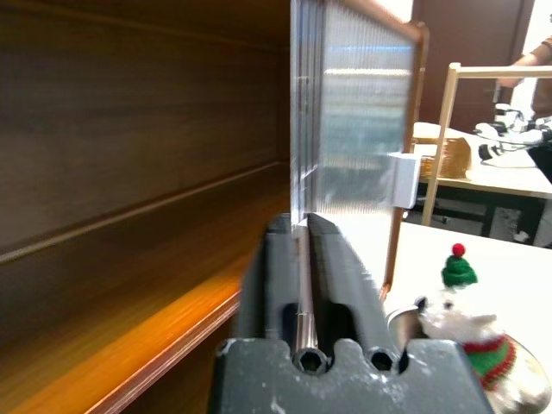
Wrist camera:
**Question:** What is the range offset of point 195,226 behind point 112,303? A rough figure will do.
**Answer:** 99 millimeters.

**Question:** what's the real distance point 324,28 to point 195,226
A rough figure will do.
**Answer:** 221 millimeters.

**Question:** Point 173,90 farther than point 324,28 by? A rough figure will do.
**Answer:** 208 millimeters.

